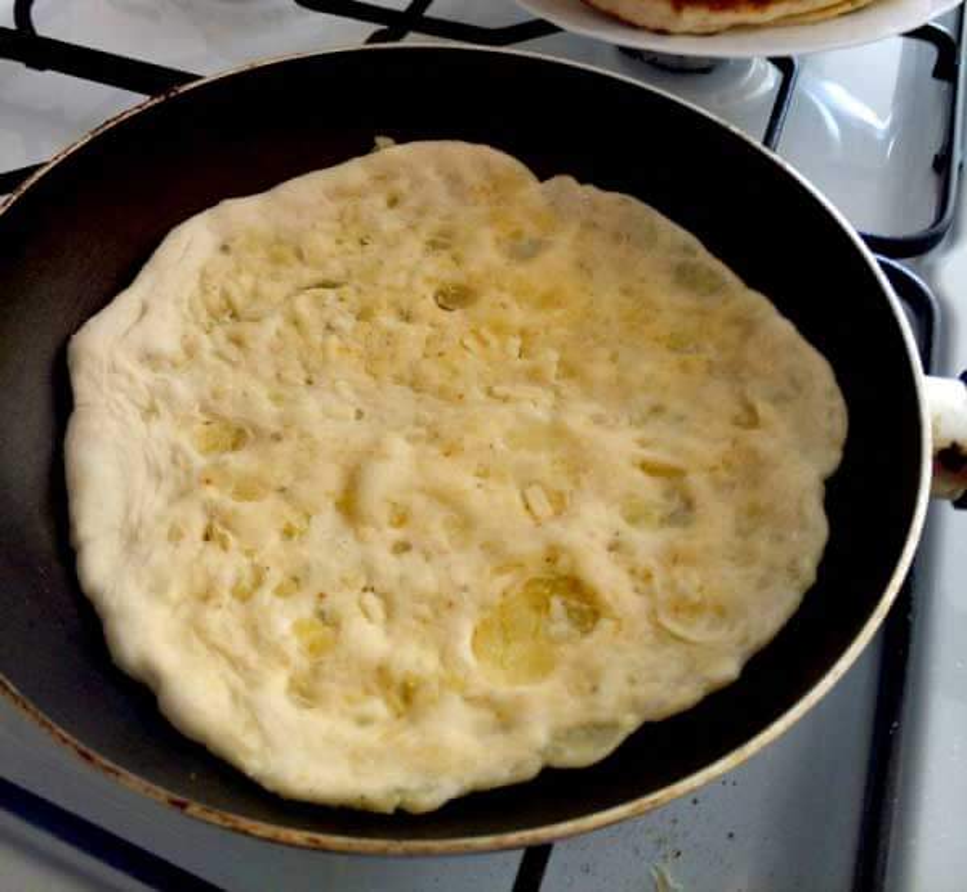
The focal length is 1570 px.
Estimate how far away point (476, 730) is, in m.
0.39
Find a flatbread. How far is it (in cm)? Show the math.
Pixel: (440, 477)
Opposite edges: (73, 503), (840, 445)
Size in the image = √((840 − 73)² + (503 − 445)²) = 769 px
Actual size ≈ 21.0 cm
Depth = focal length × actual size / size in the image = 1570 × 21.0 / 769 = 42.9 cm
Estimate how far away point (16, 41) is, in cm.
54.1
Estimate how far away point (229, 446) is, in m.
0.44
